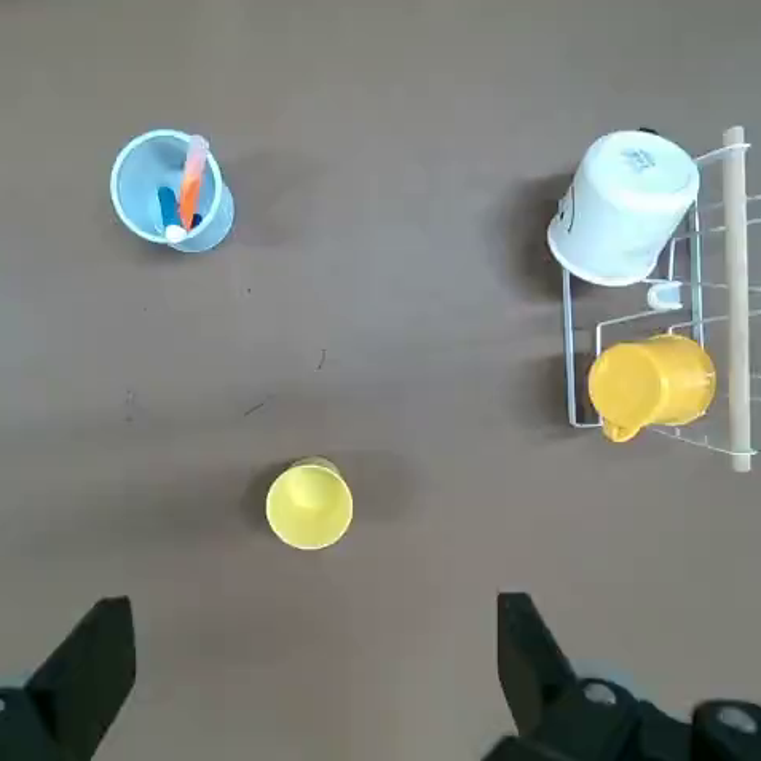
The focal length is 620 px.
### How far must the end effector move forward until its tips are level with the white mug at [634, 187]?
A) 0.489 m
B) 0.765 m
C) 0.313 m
C

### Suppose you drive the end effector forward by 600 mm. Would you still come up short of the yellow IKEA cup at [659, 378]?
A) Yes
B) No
B

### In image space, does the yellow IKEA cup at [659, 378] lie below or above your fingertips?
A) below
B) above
B

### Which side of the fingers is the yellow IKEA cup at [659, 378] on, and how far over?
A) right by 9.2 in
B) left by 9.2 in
A

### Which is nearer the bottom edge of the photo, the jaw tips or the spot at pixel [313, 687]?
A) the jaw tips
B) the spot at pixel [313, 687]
B

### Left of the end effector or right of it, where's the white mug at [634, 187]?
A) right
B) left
A

